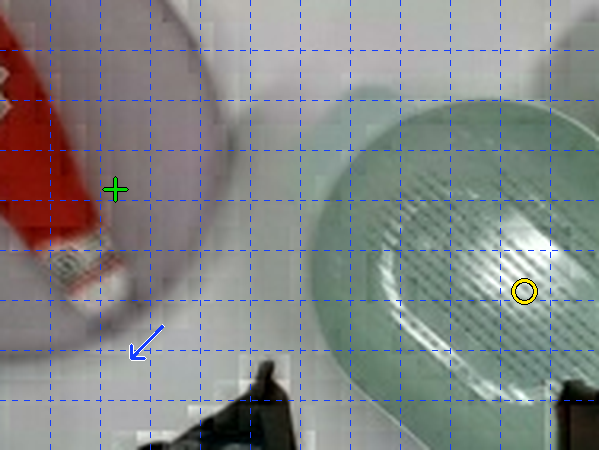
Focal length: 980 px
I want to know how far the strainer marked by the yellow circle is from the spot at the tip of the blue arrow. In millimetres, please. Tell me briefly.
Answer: Approximately 232mm.
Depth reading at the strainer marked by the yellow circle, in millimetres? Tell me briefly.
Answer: The camera is 581mm from the strainer marked by the yellow circle.
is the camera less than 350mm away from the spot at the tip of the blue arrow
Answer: no
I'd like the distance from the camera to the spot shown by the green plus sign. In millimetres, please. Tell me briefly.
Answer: Roughly 562mm.
